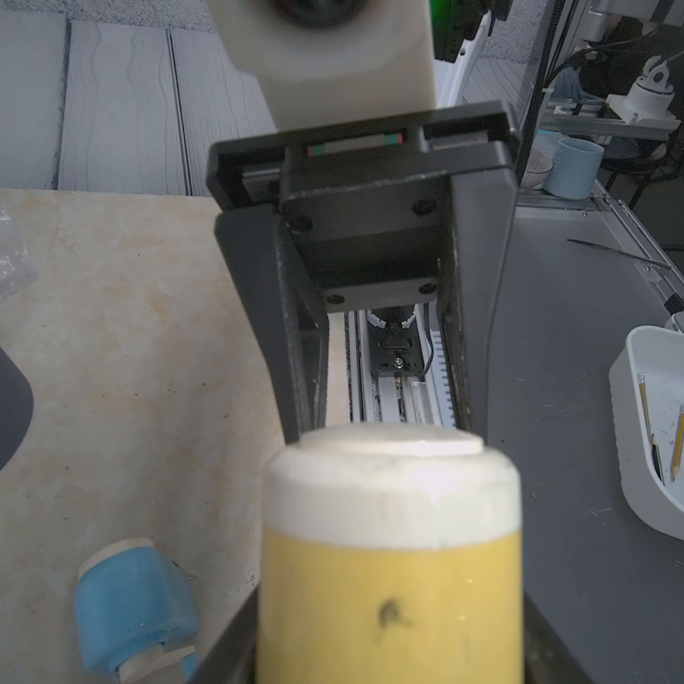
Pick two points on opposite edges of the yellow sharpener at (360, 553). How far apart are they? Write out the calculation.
True size ≈ 4.3 cm
Edge pixels: (262, 553), (521, 553)
Apparent size = 521 − 262 = 259 px
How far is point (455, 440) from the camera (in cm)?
6.3
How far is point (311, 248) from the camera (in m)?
0.137
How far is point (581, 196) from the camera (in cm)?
79.9
